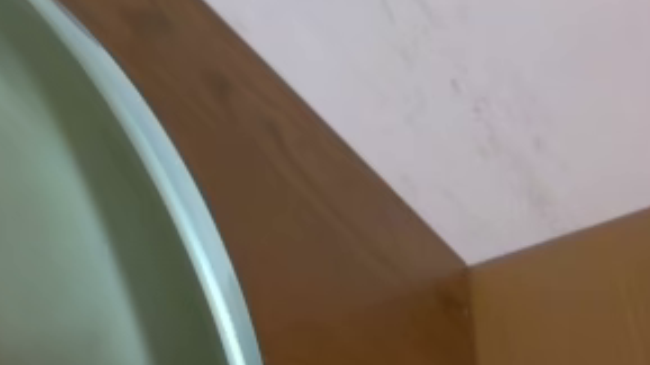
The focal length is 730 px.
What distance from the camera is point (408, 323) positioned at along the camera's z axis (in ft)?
2.474

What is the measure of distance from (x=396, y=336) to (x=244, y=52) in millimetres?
309

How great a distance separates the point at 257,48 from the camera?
69.8 cm

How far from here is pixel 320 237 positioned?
670mm

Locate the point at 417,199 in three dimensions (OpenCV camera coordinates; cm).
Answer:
(10.3, 2.0, 85.8)

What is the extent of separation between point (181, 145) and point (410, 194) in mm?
367

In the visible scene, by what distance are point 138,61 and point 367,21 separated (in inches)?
8.94

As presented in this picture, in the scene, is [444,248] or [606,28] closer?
[606,28]

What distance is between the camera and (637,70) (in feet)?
2.336

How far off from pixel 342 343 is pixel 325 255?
81 millimetres

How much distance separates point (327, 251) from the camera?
0.673m

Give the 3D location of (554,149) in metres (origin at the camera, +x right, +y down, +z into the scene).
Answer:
(0.235, -0.033, 0.790)

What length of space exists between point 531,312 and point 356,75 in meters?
0.343

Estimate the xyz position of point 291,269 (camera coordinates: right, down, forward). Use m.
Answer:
(-0.030, 0.073, 0.611)

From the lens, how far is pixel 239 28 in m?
0.682

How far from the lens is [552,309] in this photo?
832mm

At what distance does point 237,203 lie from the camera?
1.905 feet

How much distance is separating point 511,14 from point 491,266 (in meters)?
0.351

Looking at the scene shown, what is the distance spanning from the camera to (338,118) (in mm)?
766
